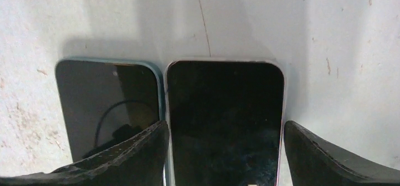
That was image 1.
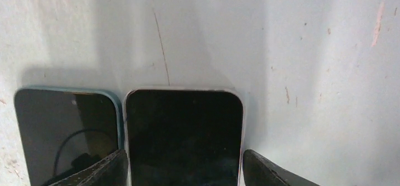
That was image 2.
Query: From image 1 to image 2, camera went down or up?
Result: up
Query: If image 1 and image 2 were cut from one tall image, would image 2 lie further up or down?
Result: up
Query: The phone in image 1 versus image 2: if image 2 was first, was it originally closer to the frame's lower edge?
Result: yes
